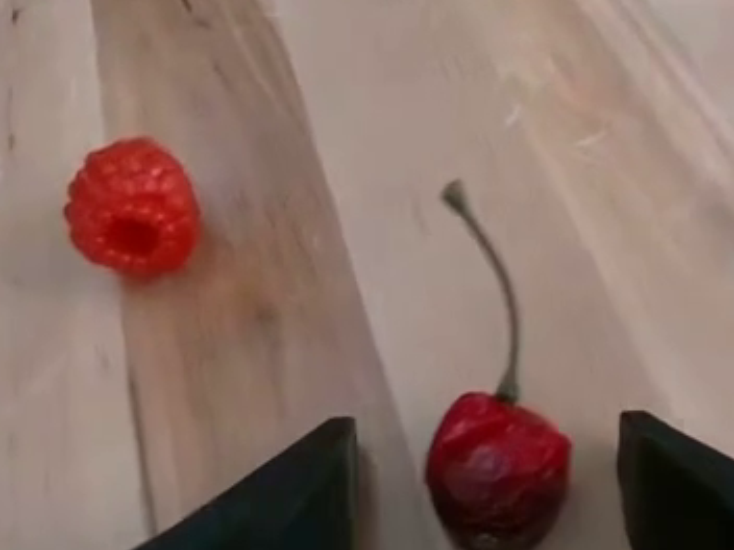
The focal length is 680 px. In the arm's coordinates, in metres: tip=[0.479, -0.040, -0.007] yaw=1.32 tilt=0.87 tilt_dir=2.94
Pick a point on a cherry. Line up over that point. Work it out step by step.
Cherry: at (495, 469)
Spot straight below the gripper: (495, 444)
Gap right in the picture ≈ 0.000 m
Gap up in the picture ≈ -0.007 m
Picture right, in the arm's axes = (cos(yaw), sin(yaw)) = (cos(1.32), sin(1.32)) = (0.248, 0.969)
Picture up, in the arm's axes = (-sin(yaw), cos(yaw)) = (-0.969, 0.248)
Move = gap right * picture right + gap up * picture up = 0.000 * (0.248, 0.969) + (-0.007) * (-0.969, 0.248) = (0.007, -0.002) m
Target = tip + move = (0.479, -0.040) + (0.007, -0.002) = (0.486, -0.042) m
Length of the move = sqrt(0.007^2 + (-0.002)^2) = 0.007 m
Lined up before moving (within 0.02 m)? 0.007 < 0.02, so yes
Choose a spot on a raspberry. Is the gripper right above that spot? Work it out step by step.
Raspberry: at (134, 207)
Spot straight below the gripper: (495, 444)
Gap right in the picture ≈ -0.061 m
Gap up in the picture ≈ 0.038 m
Picture right, in the arm's axes = (cos(yaw), sin(yaw)) = (cos(1.32), sin(1.32)) = (0.248, 0.969)
Picture up, in the arm's axes = (-sin(yaw), cos(yaw)) = (-0.969, 0.248)
Move = gap right * picture right + gap up * picture up = -0.061 * (0.248, 0.969) + 0.038 * (-0.969, 0.248) = (-0.052, -0.050) m
Target = tip + move = (0.479, -0.040) + (-0.052, -0.050) = (0.427, -0.090) m
Length of the move = sqrt((-0.052)^2 + (-0.050)^2) = 0.072 m
Lined up (within 0.02 m)? 0.072 >= 0.02, so no
